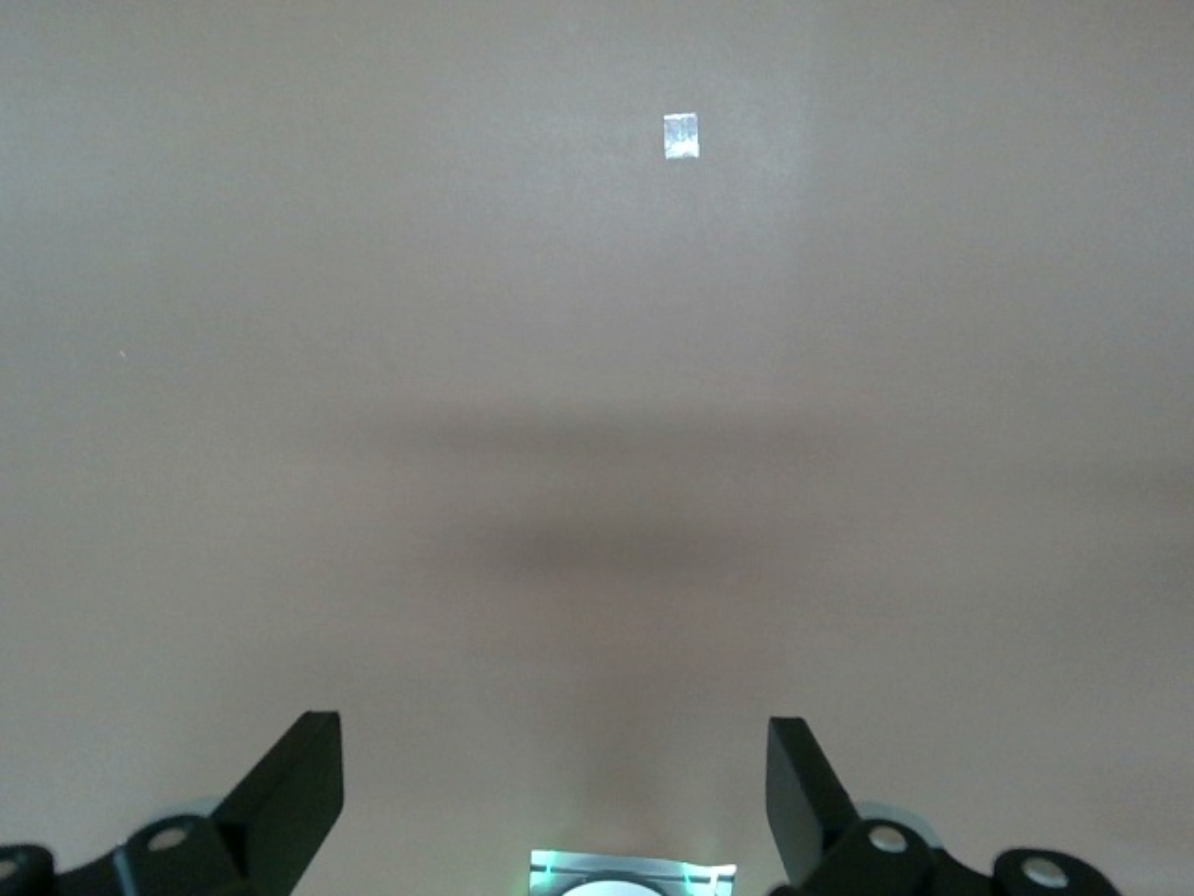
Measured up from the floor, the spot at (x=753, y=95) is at 0 mm.
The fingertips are 428 mm off the floor.
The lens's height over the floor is 571 mm.
